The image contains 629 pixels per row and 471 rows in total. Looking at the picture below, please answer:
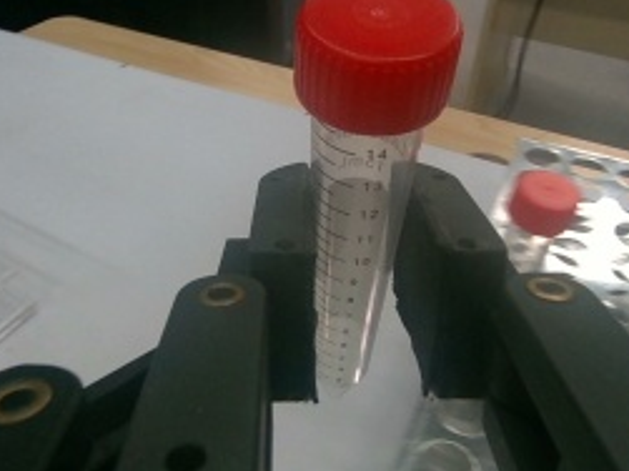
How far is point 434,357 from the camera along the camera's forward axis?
84mm

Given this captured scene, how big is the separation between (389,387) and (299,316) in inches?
7.92

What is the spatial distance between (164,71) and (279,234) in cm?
52.3

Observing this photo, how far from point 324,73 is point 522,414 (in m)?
0.05

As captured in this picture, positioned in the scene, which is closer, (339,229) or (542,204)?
(339,229)

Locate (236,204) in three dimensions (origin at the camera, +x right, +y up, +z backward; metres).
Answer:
(-0.053, 0.022, -0.371)

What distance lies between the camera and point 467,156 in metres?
0.42

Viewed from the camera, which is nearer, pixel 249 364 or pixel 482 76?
pixel 249 364

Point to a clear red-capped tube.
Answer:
(362, 166)

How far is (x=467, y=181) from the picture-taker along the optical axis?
0.39 metres

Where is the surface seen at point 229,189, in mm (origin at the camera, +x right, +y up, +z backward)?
(-60, 33, -383)

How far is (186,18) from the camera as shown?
1.38 m

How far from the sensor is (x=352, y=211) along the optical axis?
84 mm

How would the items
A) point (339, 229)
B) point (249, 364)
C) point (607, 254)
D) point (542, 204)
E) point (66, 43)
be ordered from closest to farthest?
point (249, 364) < point (339, 229) < point (542, 204) < point (607, 254) < point (66, 43)

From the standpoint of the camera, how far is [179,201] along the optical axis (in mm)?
372

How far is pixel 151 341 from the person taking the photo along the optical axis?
0.29m

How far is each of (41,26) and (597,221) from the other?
63.9 cm

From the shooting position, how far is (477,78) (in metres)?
1.59
